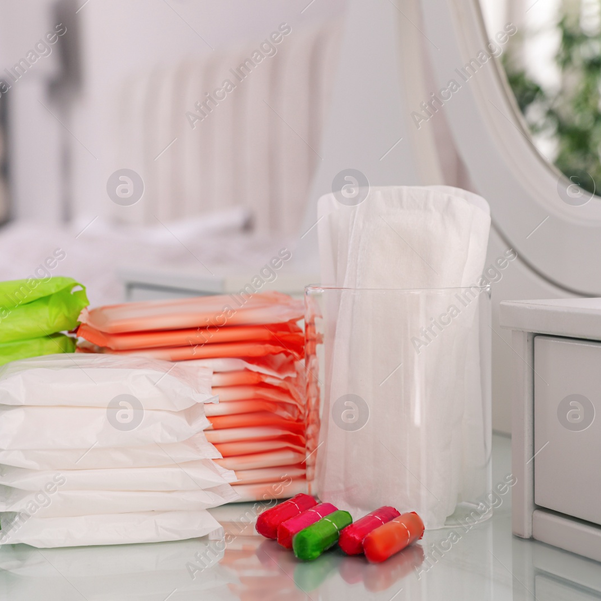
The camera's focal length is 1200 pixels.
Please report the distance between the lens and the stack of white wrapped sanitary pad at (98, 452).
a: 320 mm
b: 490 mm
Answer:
b
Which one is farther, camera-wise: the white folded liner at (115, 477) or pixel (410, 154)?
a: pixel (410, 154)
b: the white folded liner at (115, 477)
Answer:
a
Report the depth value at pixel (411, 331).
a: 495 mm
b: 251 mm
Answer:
a
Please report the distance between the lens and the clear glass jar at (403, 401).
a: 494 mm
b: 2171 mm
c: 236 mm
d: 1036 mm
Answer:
a
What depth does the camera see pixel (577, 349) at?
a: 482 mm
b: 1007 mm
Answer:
a
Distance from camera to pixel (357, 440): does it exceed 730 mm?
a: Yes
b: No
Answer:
b
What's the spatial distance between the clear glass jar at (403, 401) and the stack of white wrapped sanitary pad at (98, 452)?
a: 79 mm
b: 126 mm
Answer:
b
